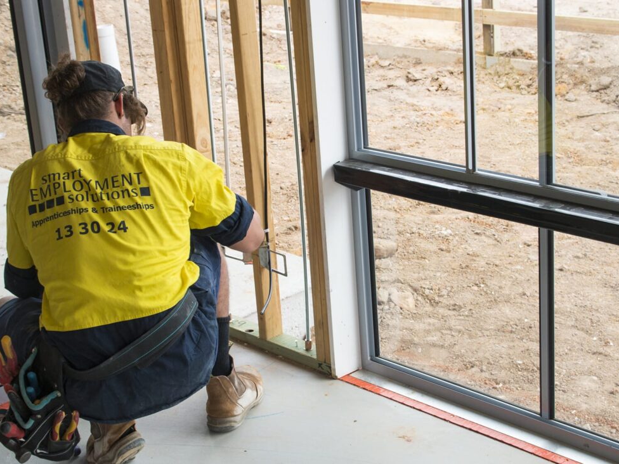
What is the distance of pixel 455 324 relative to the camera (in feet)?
8.85

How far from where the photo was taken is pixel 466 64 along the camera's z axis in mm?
2329

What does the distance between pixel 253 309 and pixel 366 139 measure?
116 centimetres

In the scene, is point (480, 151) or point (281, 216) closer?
point (480, 151)

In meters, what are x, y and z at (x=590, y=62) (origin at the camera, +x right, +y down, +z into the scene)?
(0.74, -0.45, 2.05)

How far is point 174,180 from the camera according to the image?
6.98 ft

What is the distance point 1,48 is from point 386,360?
2.01 metres

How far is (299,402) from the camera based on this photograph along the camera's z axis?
2.80 meters

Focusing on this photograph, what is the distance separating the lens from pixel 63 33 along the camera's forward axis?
128 inches

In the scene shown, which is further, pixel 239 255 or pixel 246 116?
pixel 239 255

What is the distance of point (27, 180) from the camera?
2.13 m

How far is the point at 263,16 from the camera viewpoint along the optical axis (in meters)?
3.01

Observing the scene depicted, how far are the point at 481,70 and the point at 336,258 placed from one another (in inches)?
34.0

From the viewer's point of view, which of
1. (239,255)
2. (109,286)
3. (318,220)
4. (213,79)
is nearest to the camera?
(109,286)

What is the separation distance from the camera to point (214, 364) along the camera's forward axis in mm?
2497

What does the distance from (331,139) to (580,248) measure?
91 centimetres

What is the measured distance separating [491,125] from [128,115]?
1.09 meters

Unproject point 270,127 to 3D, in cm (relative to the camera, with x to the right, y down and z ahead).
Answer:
(-20, -55, 404)

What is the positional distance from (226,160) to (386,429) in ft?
4.05

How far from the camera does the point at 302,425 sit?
8.72ft

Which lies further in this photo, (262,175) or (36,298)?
(262,175)

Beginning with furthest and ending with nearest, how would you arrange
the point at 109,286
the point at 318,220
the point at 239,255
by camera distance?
1. the point at 239,255
2. the point at 318,220
3. the point at 109,286

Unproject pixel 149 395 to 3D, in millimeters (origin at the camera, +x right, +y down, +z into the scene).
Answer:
(-459, 470, 2226)
